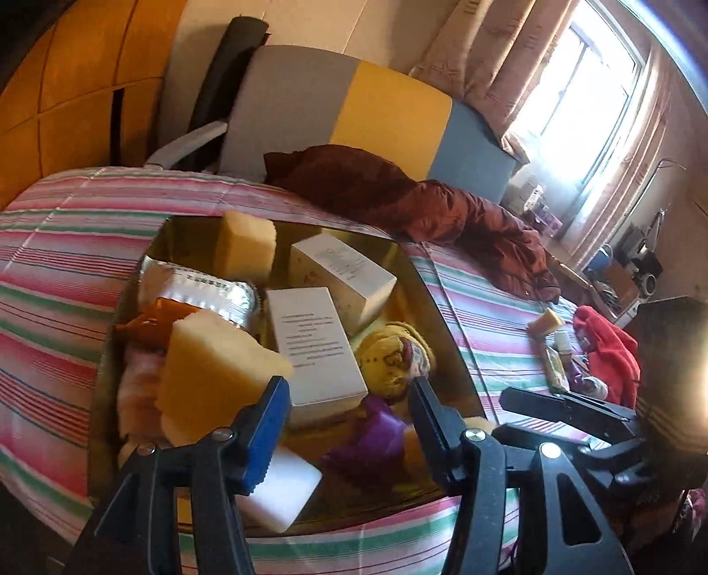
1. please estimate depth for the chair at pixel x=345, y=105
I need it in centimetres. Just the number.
71.2
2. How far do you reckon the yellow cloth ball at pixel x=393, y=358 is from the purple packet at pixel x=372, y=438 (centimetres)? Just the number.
5.7
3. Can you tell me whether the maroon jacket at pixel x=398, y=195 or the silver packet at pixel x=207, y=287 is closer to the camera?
silver packet
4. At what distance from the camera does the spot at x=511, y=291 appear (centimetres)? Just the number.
47.2
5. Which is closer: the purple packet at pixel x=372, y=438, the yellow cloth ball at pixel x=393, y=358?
purple packet
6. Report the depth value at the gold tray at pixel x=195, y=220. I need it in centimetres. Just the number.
23.2
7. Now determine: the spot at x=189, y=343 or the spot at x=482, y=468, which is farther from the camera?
spot at x=189, y=343
